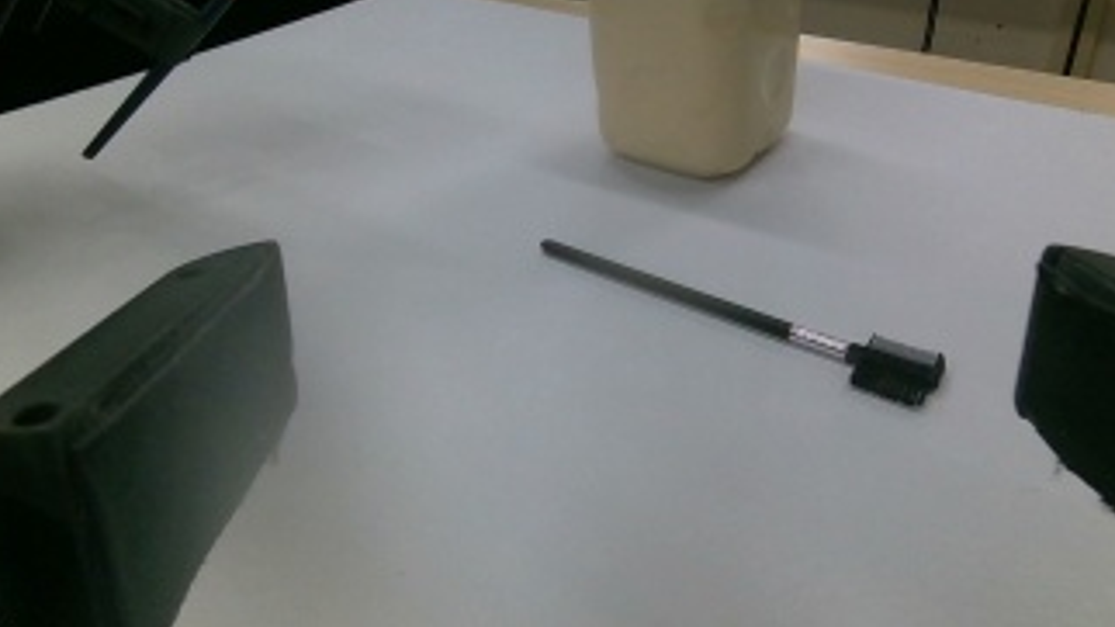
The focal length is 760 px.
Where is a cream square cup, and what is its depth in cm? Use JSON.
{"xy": [694, 36], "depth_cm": 32.2}
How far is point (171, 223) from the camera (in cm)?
37.4
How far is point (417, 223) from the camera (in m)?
0.355
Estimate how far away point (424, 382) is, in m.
0.263
